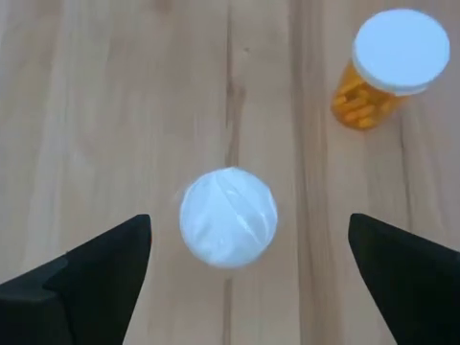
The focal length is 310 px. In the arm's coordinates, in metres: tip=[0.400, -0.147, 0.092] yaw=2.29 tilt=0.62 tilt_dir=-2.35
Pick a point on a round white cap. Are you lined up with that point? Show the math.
Round white cap: at (228, 206)
Going straight down, the gripper lands at: (250, 236)
Offset right in the picture ≈ -0.010 m
Offset up in the picture ≈ 0.013 m
Picture right, in the arm's axes = (cos(yaw), sin(yaw)) = (cos(2.29), sin(2.29)) = (-0.659, 0.752)
Picture up, in the arm's axes = (-sin(yaw), cos(yaw)) = (-0.752, -0.659)
Move = offset right · picture right + offset up · picture up = -0.010 · (-0.659, 0.752) + 0.013 · (-0.752, -0.659) = (-0.003, -0.016) m
Target = tip + move = (0.400, -0.147) + (-0.003, -0.016) = (0.397, -0.163) m
Length of the move = √((-0.003)² + (-0.016)²) = 0.016 m
Lined up (within 0.02 m)? 0.016 < 0.02, so yes
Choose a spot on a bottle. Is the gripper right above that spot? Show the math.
Bottle: at (397, 63)
Going straight down, the gripper lands at: (250, 236)
Offset right in the picture ≈ 0.073 m
Offset up in the picture ≈ 0.082 m
Picture right, in the arm's axes = (cos(yaw), sin(yaw)) = (cos(2.29), sin(2.29)) = (-0.659, 0.752)
Picture up, in the arm's axes = (-sin(yaw), cos(yaw)) = (-0.752, -0.659)
Move = offset right · picture right + offset up · picture up = 0.073 · (-0.659, 0.752) + 0.082 · (-0.752, -0.659) = (-0.110, 0.001) m
Target = tip + move = (0.400, -0.147) + (-0.110, 0.001) = (0.290, -0.146) m
Length of the move = √((-0.110)² + 0.001²) = 0.110 m
Lined up (within 0.02 m)? 0.110 ≥ 0.02, so no
